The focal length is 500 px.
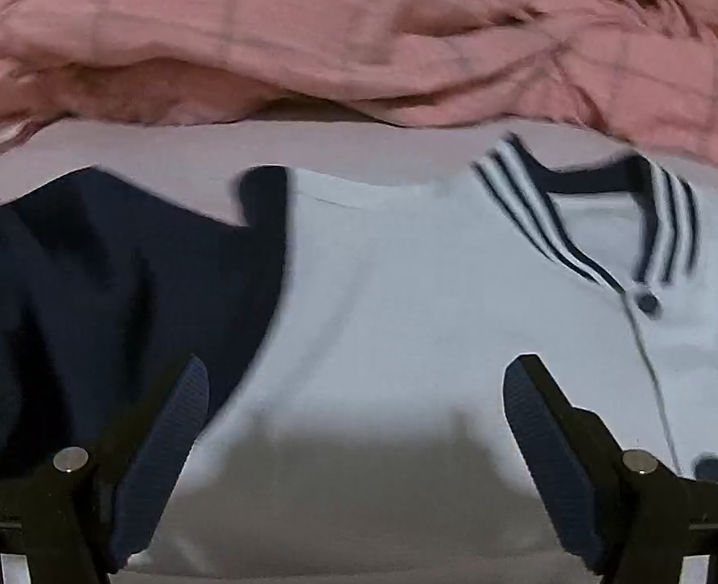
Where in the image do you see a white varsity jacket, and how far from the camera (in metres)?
(436, 320), 0.238 metres

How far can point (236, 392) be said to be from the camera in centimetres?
20.3

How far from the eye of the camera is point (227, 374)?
0.208 m

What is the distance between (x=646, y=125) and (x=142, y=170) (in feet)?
1.581

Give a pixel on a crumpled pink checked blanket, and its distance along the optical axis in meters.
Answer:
(396, 31), 0.402 meters

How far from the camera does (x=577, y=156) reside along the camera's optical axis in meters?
0.406

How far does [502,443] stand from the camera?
188 millimetres

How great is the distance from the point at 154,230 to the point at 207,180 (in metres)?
0.116

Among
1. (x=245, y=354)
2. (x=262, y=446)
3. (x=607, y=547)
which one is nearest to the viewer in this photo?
(x=607, y=547)

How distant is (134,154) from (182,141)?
0.150 ft

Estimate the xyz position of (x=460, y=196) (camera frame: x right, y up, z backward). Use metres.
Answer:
(0.067, 0.062, -0.314)

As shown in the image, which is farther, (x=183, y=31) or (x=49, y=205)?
(x=183, y=31)

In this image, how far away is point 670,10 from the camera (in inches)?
19.74

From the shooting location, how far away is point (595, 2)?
48.0 cm

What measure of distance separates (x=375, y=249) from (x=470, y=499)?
0.150 meters

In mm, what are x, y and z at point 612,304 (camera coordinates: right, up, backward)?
(140, -10, -249)

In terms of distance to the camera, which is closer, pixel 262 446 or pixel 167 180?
pixel 262 446

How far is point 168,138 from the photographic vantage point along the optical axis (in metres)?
0.412

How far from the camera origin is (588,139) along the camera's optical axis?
43.7 centimetres
